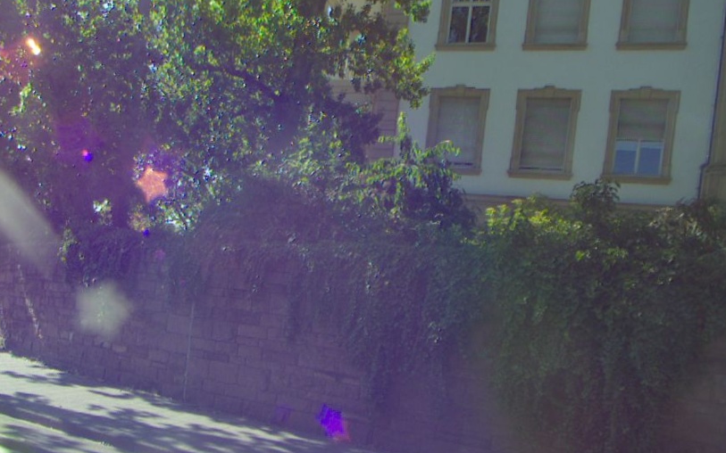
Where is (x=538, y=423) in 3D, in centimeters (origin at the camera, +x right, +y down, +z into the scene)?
(192, 214, 1019)

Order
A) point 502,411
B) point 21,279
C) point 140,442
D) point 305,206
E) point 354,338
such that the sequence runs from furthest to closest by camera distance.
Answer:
point 21,279 > point 305,206 > point 354,338 > point 502,411 > point 140,442

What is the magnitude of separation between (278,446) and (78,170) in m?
8.33

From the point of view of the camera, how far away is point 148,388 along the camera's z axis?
1394 cm

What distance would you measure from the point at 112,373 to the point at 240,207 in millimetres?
3815

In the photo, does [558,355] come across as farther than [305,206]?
No

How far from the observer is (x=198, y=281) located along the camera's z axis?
44.2 ft

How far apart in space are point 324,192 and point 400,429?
3652 mm

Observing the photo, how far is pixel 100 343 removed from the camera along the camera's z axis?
15.2 metres

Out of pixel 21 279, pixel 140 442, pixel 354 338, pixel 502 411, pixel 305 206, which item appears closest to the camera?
pixel 140 442

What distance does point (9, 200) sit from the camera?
65.7 feet

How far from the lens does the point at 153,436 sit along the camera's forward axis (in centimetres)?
1004

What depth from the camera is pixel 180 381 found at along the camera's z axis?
529 inches

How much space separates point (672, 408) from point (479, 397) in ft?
6.99

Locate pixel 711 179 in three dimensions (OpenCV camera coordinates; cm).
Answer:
(1073, -131, 3051)

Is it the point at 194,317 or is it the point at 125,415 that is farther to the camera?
the point at 194,317

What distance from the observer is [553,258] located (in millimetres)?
10566

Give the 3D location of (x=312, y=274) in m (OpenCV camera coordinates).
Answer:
(-0.70, 0.63, 12.08)

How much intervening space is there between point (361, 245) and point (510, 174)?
2111 cm

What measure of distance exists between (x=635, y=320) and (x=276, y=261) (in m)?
4.83

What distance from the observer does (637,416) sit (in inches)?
383

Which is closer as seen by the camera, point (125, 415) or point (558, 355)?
point (558, 355)

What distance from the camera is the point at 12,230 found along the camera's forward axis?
69.2 feet
